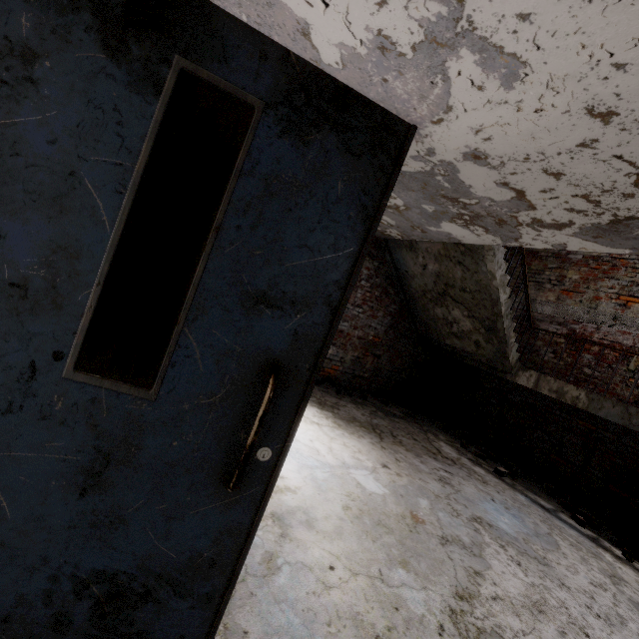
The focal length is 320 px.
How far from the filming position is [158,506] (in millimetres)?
1016

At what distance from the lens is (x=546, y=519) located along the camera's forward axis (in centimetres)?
412

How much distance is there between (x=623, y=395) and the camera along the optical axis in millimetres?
6023

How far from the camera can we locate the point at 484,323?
5832 millimetres

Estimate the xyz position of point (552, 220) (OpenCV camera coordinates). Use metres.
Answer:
(2.41, -1.03, 3.30)

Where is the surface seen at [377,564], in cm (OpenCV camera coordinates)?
(40, 169, 220)

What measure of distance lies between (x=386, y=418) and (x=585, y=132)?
486 cm

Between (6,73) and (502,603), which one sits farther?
(502,603)

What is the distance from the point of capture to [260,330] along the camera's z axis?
1.01m

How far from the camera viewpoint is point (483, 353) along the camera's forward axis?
6.38 meters

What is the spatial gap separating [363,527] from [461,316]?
15.4ft

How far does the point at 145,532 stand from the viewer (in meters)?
1.02

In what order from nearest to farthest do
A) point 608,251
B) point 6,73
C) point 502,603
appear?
1. point 6,73
2. point 502,603
3. point 608,251

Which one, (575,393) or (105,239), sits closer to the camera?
(105,239)

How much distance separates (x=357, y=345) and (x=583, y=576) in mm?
4677

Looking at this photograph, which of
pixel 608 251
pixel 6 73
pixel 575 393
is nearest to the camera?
pixel 6 73

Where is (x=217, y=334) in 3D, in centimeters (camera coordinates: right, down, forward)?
(-31, 5, 98)

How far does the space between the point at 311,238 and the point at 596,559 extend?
498cm

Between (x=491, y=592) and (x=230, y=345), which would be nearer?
(x=230, y=345)

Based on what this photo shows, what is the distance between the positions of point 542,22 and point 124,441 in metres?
2.55

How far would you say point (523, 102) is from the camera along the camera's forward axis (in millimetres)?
2051

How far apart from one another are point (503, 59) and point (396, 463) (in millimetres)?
3964

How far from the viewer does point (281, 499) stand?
248cm
